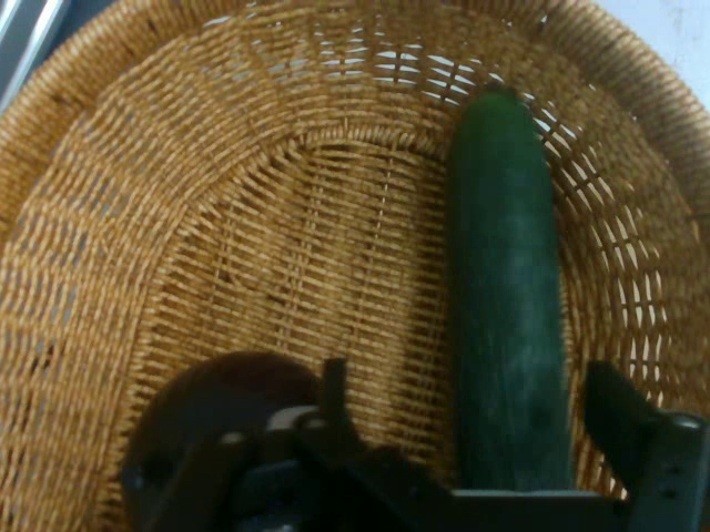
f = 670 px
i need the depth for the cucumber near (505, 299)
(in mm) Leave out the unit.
229
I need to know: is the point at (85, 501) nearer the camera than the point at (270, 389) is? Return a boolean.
false
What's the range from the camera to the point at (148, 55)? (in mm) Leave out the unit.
243
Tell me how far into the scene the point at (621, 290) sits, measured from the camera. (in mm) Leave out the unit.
244
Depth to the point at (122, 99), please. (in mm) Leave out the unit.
249
